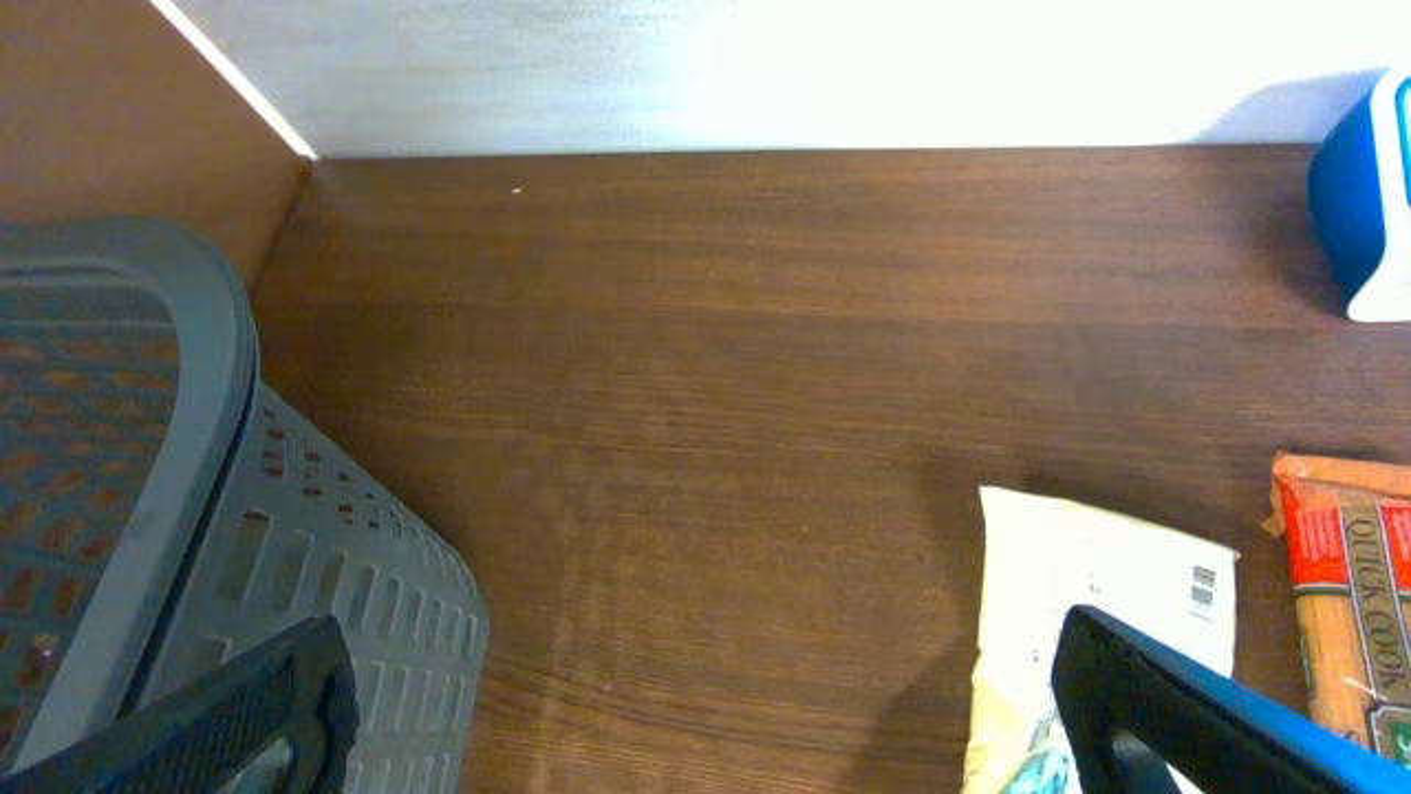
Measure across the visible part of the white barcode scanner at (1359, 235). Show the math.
Actual size ~ 12.4 cm
Edge pixels: (1359, 102), (1359, 320)
Size in pixels = 320 - 102 = 218 px
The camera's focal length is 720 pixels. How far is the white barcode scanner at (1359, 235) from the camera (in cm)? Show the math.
Distance = focal length * actual size / size in pixels = 720 * 12.4 / 218 = 41.0 cm
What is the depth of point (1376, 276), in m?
0.393
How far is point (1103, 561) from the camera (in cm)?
34.7
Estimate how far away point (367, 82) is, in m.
0.565
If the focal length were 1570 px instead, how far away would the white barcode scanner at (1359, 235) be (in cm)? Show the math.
Distance = focal length * actual size / size in pixels = 1570 * 12.4 / 218 = 89.3 cm
